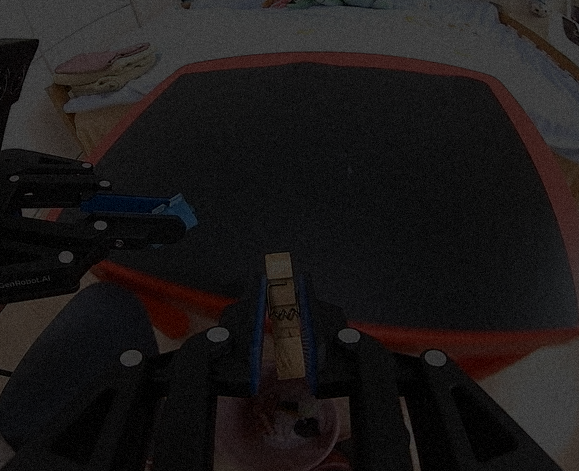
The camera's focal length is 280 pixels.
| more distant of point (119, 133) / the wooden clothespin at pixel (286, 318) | point (119, 133) |
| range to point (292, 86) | 16in |
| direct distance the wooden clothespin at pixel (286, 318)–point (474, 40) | 47in |
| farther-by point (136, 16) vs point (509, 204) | 43in |
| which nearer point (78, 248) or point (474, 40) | point (78, 248) |
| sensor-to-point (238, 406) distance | 19in |
